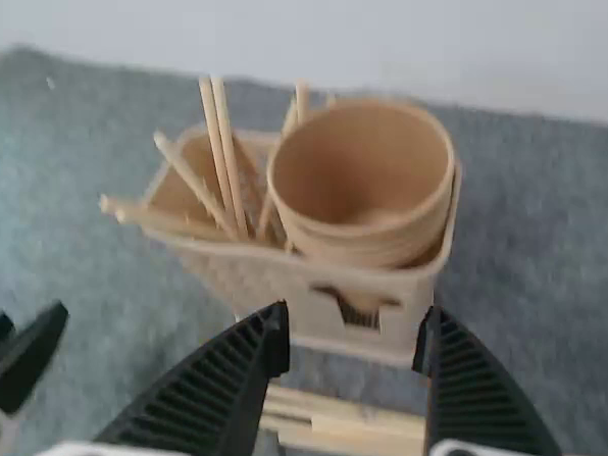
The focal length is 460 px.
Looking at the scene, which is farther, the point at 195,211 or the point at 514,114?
the point at 514,114

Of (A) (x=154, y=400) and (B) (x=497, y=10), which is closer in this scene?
(A) (x=154, y=400)

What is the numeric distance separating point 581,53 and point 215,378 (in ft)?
1.324

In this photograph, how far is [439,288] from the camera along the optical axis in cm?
33.0

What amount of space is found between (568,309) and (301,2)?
1.100ft

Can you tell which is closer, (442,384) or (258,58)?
(442,384)

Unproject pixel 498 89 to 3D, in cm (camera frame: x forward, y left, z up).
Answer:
(40.8, -17.2, 12.3)

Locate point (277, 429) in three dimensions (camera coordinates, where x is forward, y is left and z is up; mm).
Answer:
(311, 17, -134)

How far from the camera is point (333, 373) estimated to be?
0.320 m

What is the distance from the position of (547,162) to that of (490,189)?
0.048 meters

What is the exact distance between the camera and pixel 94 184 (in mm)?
450

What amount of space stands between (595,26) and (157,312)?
0.408 metres

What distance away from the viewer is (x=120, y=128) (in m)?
0.474

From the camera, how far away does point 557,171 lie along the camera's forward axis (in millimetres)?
350

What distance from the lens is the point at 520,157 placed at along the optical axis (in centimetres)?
36.1

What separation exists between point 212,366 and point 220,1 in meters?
0.435

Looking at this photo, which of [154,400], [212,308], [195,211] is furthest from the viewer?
[212,308]

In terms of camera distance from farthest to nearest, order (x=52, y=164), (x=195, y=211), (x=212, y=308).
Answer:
1. (x=52, y=164)
2. (x=212, y=308)
3. (x=195, y=211)

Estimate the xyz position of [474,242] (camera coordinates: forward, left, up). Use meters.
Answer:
(0.339, -0.125, -0.010)

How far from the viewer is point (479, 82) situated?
0.412 metres

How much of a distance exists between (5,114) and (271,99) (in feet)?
1.009

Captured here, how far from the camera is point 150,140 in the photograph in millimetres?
461

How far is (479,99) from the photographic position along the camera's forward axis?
421 millimetres
